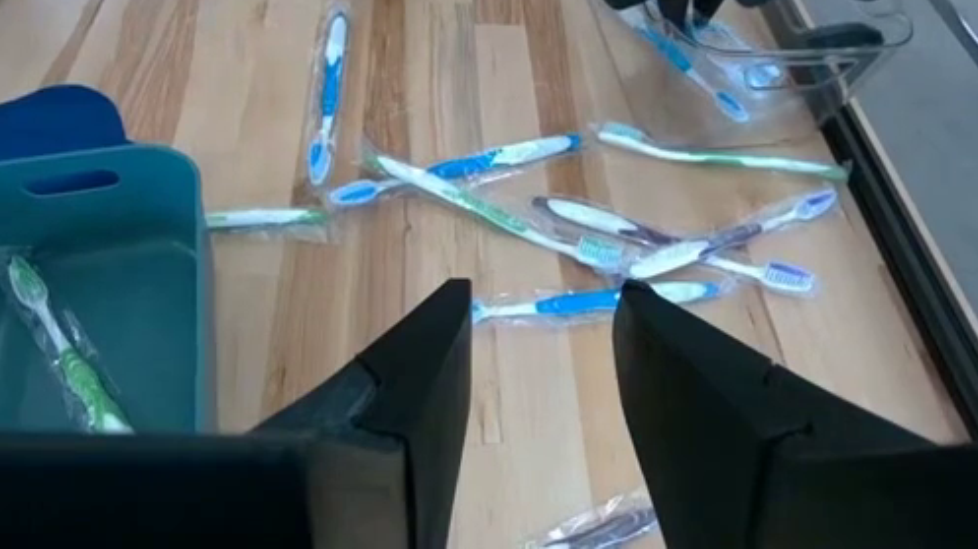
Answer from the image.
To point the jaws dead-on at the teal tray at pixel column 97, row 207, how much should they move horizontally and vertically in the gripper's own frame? left by 0.232 m, then down by 0.078 m
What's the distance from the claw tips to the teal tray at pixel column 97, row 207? 0.344 m
